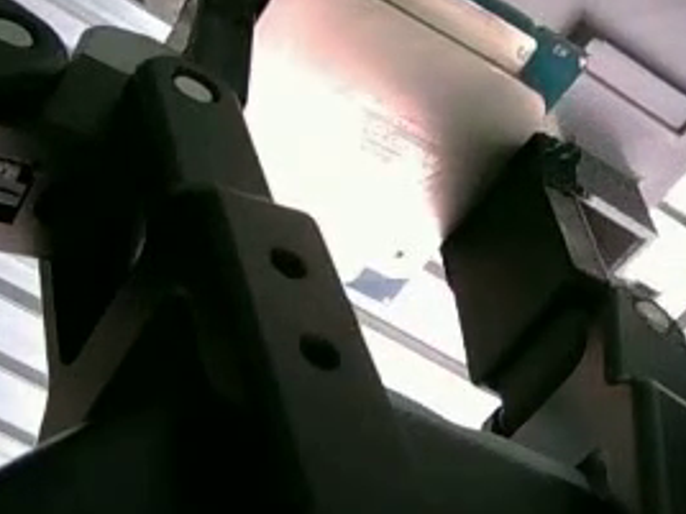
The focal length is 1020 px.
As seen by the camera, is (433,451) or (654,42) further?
(654,42)

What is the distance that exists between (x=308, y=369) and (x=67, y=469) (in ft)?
0.061

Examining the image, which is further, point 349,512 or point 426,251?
point 426,251

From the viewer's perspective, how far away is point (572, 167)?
14.7cm

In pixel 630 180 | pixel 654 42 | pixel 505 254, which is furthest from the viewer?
pixel 630 180

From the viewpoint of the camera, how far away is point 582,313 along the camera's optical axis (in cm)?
12.7

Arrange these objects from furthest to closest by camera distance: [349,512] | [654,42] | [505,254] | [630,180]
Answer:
[630,180] → [654,42] → [505,254] → [349,512]

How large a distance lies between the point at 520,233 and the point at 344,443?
0.075m

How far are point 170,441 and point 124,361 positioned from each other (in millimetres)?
18

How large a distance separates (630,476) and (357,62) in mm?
68

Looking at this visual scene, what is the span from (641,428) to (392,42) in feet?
0.205

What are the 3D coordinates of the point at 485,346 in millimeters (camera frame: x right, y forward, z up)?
(19, 140, -12)

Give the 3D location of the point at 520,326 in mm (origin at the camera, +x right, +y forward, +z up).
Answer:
(23, 134, -9)

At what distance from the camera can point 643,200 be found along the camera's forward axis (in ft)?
1.365

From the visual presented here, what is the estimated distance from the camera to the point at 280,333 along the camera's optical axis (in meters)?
0.078

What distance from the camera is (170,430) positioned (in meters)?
0.077

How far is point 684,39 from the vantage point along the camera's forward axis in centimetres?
37.5

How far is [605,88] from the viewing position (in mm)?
375

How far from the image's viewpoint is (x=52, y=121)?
0.328 ft

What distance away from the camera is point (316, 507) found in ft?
0.217

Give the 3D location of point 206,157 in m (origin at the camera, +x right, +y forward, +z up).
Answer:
(-0.013, 0.097, 0.010)
